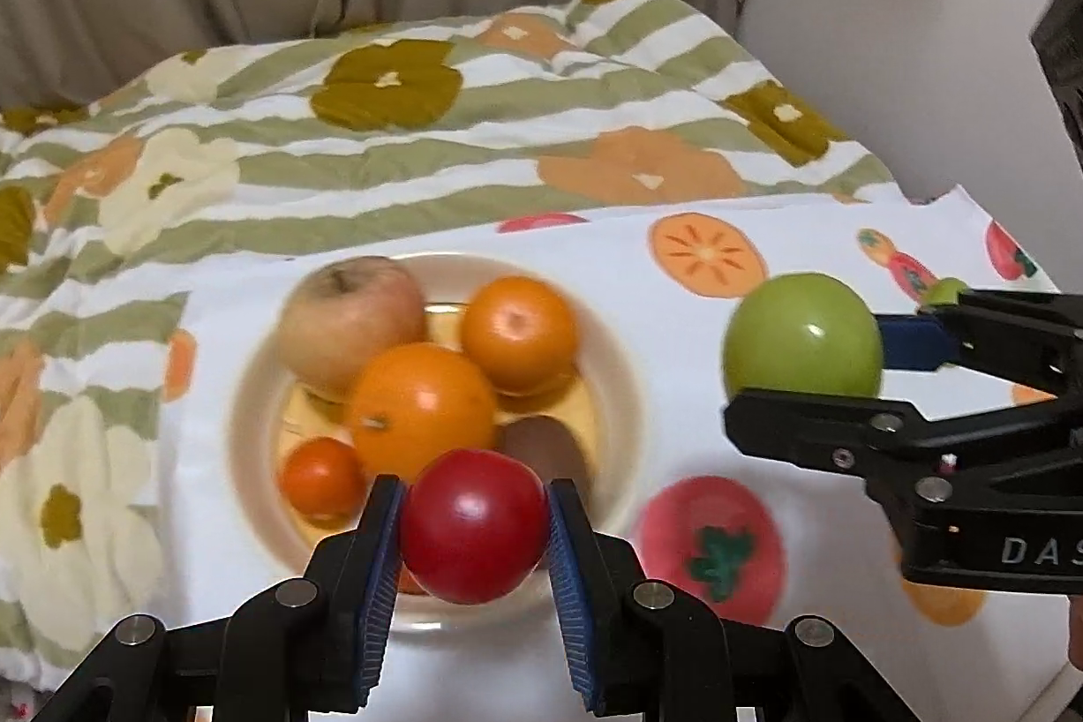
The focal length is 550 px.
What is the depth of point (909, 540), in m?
0.076
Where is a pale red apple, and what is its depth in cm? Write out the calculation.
Pixel: (349, 309)
Endpoints: (286, 366), (411, 274)
Size in pixels = sqrt((411 - 286)^2 + (366 - 274)^2) = 155 px
Real size: about 6.9 cm
Distance from the camera = focal length * real size / size in pixels = 550 * 6.9 / 155 = 24.5 cm
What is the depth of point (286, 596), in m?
0.077
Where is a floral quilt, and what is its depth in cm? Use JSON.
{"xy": [55, 237], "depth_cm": 64.9}
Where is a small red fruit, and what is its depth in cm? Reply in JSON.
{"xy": [477, 508], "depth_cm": 10.2}
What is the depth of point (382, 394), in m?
0.196
